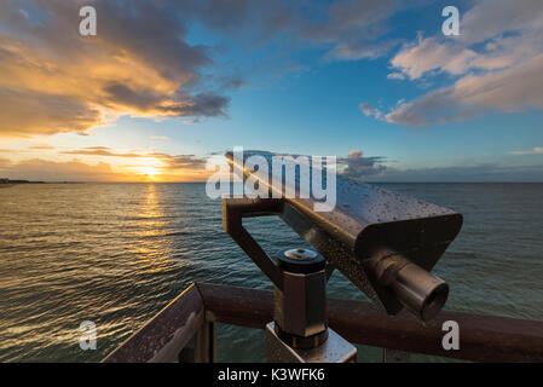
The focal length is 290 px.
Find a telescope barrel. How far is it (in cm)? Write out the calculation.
Pixel: (362, 231)
Edges: (226, 154), (446, 284)
Size in pixels = √((446 − 226)² + (284 − 154)²) = 256 px
Real size ≈ 42.0 cm
Distance from the camera = focal length × real size / size in pixels = 290 × 42.0 / 256 = 47.6 cm
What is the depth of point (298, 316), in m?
0.573
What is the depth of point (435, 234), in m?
0.477
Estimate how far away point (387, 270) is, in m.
0.442
